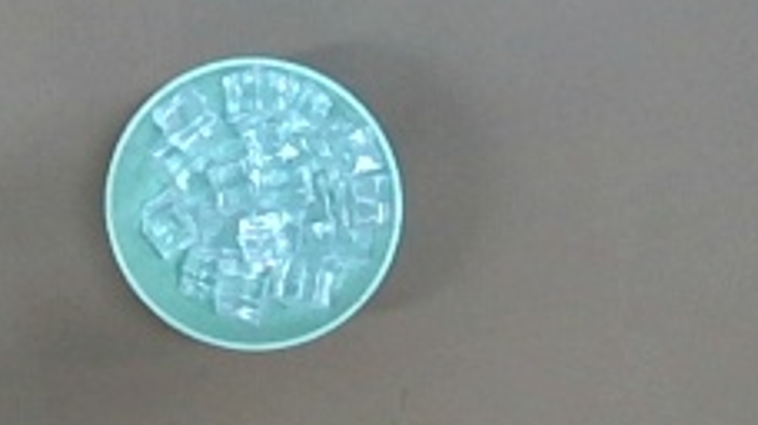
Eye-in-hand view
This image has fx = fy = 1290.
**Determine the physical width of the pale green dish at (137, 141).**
Around 13.6cm, I'd say.

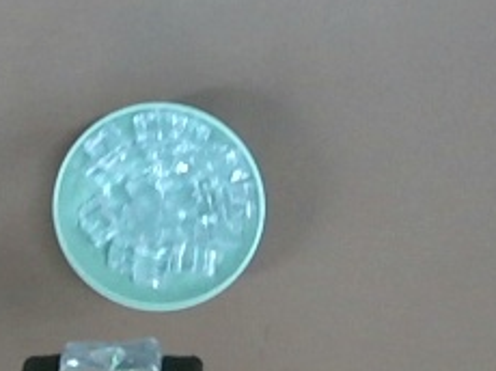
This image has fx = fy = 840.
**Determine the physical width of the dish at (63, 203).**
Around 13.5cm, I'd say.

